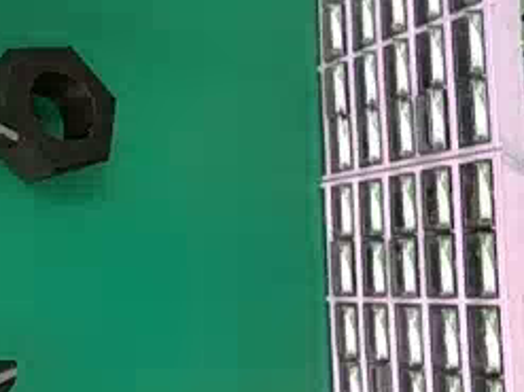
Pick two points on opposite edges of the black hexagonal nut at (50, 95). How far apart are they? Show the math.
Real size ≈ 8.5 cm
Endpoints: (45, 50), (59, 172)
Apparent size = √((59 - 45)² + (172 - 50)²) = 123 px
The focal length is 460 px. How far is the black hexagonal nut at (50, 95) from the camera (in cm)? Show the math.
Distance from the camera = focal length × real size / apparent size = 460 × 8.5 / 123 = 31.8 cm
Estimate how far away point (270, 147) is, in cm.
57.4
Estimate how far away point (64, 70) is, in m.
0.325
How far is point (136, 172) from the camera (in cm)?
43.1
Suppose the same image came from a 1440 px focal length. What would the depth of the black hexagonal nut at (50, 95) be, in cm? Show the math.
Distance from the camera = focal length × real size / apparent size = 1440 × 8.5 / 123 = 99.5 cm
